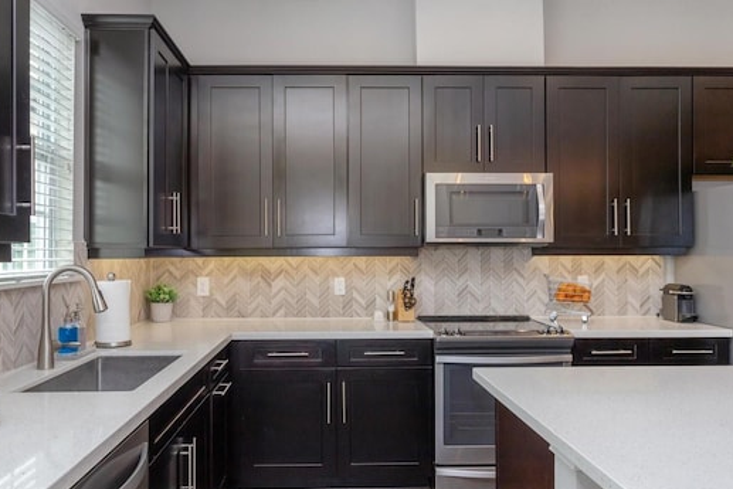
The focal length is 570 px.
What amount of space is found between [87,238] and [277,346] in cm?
111

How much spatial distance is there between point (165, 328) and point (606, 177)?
2.76 metres

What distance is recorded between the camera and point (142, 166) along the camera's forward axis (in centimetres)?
265

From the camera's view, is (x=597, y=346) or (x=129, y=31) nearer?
(x=129, y=31)

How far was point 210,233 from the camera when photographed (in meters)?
3.34

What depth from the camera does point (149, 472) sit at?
1639 millimetres

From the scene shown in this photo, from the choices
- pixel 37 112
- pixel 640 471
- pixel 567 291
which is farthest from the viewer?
pixel 567 291

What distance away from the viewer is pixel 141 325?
3317mm

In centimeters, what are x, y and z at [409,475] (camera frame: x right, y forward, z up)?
(23, 311, -127)

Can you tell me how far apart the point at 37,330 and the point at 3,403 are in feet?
2.37

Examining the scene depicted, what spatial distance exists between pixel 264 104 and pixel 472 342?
5.99 ft

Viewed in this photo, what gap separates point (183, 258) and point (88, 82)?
4.43ft

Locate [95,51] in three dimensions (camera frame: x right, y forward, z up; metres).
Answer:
(-1.28, 2.66, 0.91)

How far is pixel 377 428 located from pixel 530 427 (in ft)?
5.54

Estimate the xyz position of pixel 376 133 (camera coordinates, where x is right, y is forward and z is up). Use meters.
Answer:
(0.06, 3.42, 0.66)

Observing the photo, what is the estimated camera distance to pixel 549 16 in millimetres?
3916

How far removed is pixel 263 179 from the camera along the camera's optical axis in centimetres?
337

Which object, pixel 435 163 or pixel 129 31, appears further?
pixel 435 163

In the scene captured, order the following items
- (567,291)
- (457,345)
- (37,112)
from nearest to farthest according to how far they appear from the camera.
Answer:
(37,112)
(457,345)
(567,291)

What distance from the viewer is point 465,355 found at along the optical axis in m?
3.08

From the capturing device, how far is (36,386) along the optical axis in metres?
1.86

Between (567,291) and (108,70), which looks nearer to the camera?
(108,70)

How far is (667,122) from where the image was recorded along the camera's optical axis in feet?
11.5
